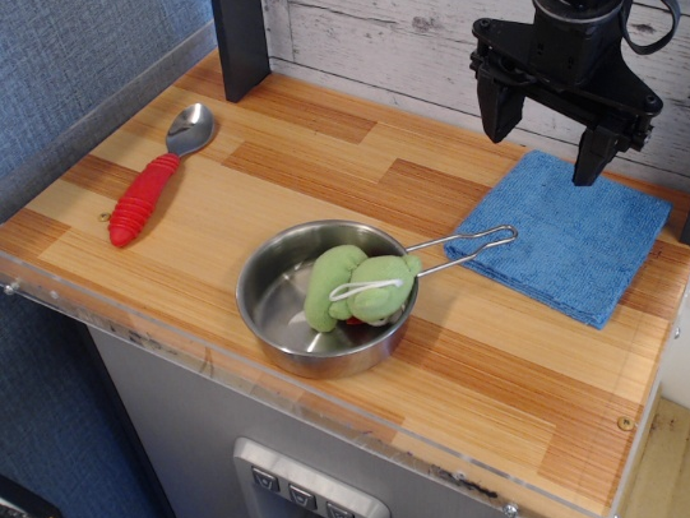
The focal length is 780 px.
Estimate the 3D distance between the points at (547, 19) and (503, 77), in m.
0.054
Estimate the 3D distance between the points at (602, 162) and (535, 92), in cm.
5.0
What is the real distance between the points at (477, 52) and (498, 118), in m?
0.036
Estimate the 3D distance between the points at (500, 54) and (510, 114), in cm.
4.3
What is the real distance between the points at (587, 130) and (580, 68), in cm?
3.4
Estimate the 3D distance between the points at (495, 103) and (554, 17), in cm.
8.1
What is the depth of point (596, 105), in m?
0.385
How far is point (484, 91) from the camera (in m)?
0.407
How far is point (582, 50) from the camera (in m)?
0.348
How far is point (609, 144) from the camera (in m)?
0.375
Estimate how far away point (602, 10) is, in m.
0.330
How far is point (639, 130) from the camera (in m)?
0.372
